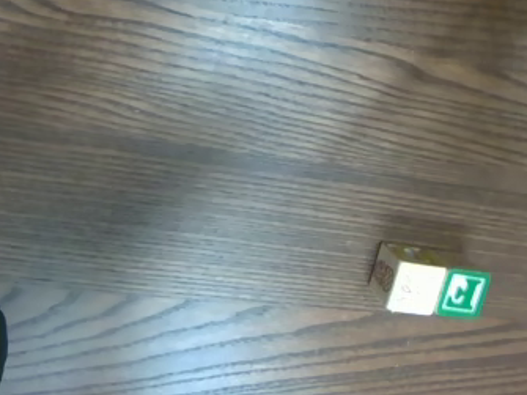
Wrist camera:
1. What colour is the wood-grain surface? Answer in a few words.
Brown, with darker streaks
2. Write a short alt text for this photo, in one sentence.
Two small blocks sit side by side on a wood-grain surface, seen from above.
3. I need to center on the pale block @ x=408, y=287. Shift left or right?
right
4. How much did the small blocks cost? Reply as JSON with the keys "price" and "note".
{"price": null, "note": "The price can't be told from the photo."}
